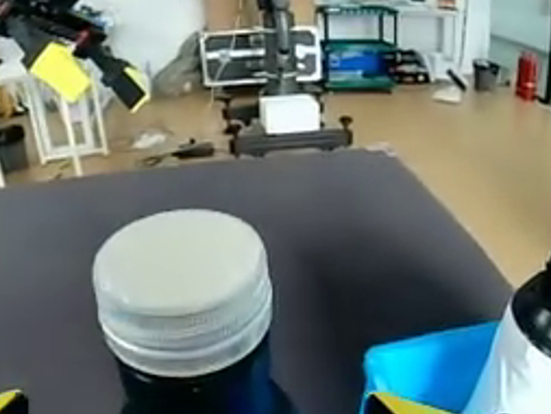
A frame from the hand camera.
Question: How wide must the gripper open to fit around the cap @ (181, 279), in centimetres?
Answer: 3.6 centimetres

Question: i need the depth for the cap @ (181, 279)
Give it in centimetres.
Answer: 9.3 centimetres

